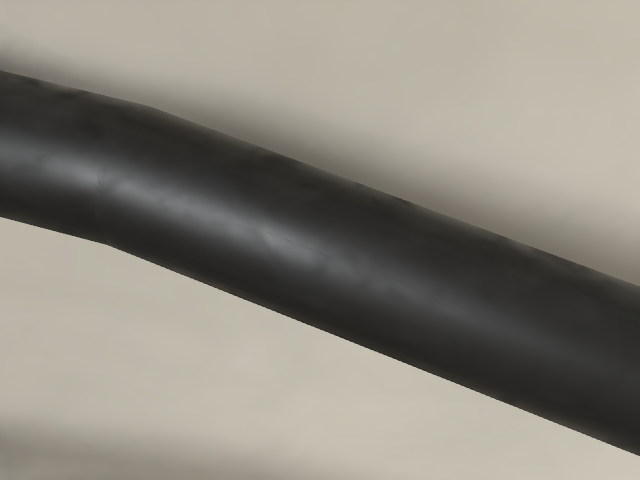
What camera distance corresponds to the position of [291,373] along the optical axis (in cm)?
58.1

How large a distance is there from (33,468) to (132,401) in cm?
23.5

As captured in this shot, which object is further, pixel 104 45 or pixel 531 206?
pixel 531 206

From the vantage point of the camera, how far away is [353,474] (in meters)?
0.689

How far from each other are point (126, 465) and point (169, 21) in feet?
1.921

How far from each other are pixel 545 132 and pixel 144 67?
30.0cm

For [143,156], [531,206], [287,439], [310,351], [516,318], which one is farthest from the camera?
[287,439]

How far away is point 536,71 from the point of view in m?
0.375

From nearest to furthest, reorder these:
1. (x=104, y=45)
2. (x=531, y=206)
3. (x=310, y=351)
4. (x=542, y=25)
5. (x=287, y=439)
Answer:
(x=542, y=25), (x=104, y=45), (x=531, y=206), (x=310, y=351), (x=287, y=439)

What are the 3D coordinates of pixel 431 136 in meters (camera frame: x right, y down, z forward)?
(0.085, -0.079, 0.408)

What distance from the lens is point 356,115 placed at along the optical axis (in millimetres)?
402

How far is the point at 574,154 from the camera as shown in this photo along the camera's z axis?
409 millimetres

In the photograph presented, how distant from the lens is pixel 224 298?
0.522 meters

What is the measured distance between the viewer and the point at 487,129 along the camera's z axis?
0.402 m

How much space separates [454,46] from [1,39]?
1.059ft

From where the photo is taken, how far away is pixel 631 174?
1.365ft

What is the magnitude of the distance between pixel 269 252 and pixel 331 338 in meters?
0.283

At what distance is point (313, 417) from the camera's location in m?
0.624

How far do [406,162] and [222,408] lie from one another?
0.375 metres

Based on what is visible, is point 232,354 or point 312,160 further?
point 232,354

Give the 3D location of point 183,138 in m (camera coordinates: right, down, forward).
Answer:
(-0.076, -0.056, 0.297)

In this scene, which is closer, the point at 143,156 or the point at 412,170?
the point at 143,156

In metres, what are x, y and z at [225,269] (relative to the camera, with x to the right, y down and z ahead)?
(-0.051, 0.016, 0.289)
